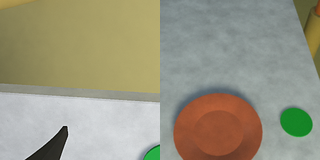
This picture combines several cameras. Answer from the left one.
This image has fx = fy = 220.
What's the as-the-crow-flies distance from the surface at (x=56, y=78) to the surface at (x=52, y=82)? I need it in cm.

It comes to 3.2 centimeters.

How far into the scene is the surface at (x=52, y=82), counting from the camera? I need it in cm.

Somewhere near 111.8 centimeters.

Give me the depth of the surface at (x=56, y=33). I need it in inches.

Roughly 39.5 inches from the viewpoint.

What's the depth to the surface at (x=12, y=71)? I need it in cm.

The surface at (x=12, y=71) sits about 115.2 centimeters away.

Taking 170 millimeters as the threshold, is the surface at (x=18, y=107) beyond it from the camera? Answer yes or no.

yes

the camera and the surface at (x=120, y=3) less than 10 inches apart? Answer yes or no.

no

